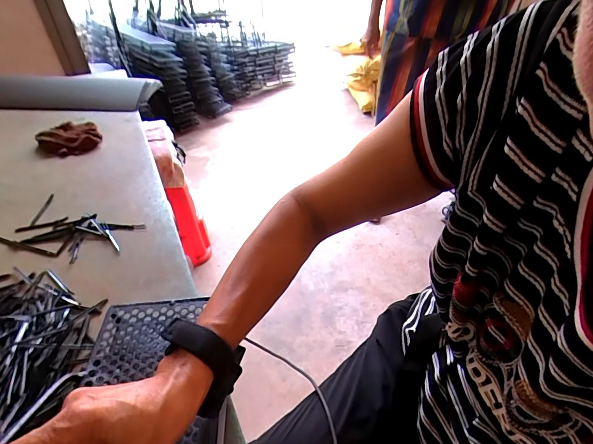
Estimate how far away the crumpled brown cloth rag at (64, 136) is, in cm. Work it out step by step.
Endpoints: (38, 148), (99, 131)
Real size ≈ 15.7 cm
Size in pixels = √((99 - 38)² + (148 - 131)²) = 63 px
Focal length ≈ 340 px
Distance from the camera = focal length · real size / size in pixels = 340 · 15.7 / 63 = 84.7 cm
